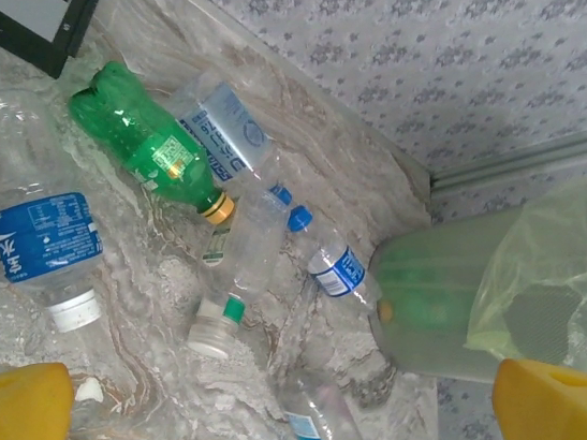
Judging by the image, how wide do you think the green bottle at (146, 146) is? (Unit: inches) 2.2 in
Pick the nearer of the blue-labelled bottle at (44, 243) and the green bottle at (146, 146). The blue-labelled bottle is closer to the camera.
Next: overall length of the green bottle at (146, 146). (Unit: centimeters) It's 14.7 cm long.
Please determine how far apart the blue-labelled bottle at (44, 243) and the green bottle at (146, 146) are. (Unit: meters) roughly 0.114 m
